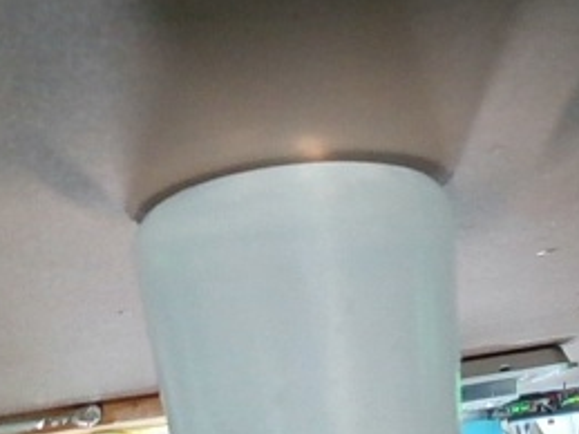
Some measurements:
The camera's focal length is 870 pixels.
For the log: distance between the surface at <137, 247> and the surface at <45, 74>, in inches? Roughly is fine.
3 in
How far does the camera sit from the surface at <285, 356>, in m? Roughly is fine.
0.17 m
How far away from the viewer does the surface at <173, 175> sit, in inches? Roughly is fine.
6 in
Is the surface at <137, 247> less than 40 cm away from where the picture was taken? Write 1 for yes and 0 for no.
1
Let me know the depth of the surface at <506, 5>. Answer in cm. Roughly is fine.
11 cm
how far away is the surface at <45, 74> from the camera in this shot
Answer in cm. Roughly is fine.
12 cm
